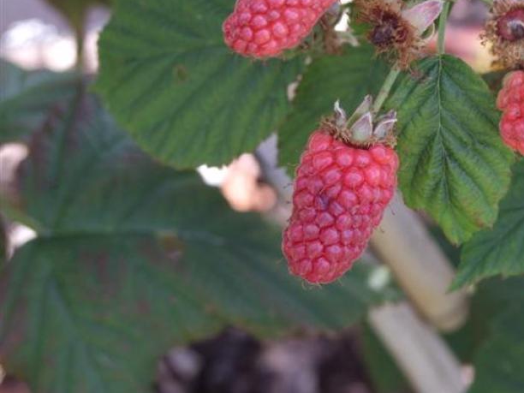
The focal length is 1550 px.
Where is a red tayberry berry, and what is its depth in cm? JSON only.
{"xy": [339, 196], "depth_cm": 32.4}
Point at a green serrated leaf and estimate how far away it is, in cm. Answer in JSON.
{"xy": [190, 53], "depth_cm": 41.6}
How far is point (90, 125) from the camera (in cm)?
55.0
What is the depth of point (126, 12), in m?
0.424
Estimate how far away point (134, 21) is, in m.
0.422
